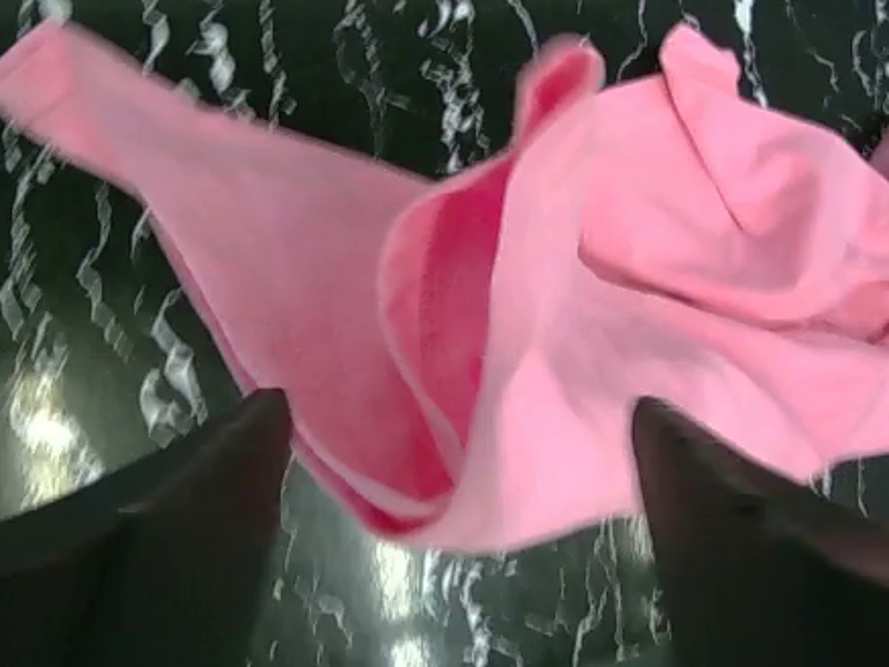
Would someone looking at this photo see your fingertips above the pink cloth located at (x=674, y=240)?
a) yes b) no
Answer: b) no
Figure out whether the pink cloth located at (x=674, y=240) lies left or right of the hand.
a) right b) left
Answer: a) right
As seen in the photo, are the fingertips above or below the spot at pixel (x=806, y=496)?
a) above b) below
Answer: a) above
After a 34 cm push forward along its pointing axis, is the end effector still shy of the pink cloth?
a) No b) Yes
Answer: a) No
